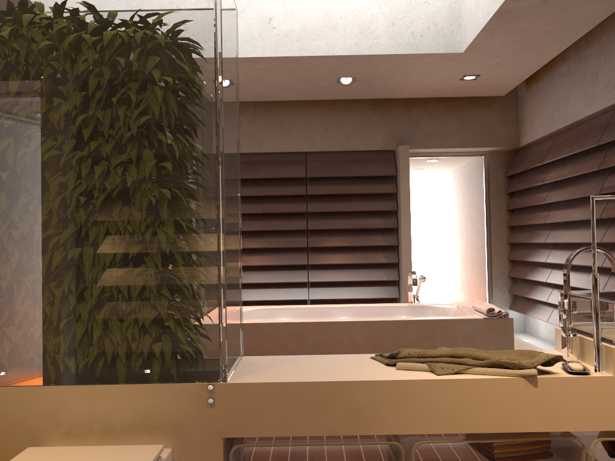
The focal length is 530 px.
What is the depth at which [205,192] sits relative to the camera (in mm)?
1489

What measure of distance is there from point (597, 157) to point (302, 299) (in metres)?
3.09

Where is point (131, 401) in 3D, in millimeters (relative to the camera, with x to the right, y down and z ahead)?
(-487, 476, 1478)

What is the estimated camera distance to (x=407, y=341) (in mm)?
3322

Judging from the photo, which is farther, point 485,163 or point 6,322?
point 485,163

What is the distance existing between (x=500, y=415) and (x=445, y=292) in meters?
4.74

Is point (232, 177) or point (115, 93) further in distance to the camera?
point (232, 177)

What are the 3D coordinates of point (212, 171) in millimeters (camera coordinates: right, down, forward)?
(-264, -164, 1489)

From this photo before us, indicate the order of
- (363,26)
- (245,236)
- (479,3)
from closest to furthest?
1. (479,3)
2. (363,26)
3. (245,236)

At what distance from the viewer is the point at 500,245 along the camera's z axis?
6068mm

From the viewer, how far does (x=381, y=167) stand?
5809 mm

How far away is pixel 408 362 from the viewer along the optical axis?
62.8 inches

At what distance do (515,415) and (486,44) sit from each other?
3.39m

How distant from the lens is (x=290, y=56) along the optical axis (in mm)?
4298

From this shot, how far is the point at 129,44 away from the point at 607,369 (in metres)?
1.63

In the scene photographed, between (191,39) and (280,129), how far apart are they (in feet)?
14.4

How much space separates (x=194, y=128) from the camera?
1493 millimetres

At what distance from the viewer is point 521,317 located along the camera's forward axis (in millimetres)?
6048

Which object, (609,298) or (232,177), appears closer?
(232,177)

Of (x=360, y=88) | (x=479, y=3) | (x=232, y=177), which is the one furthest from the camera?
(x=360, y=88)

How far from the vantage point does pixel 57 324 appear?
148 centimetres

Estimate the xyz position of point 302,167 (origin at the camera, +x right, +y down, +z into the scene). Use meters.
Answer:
(-0.06, -0.69, 5.83)

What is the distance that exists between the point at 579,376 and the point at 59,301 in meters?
1.46
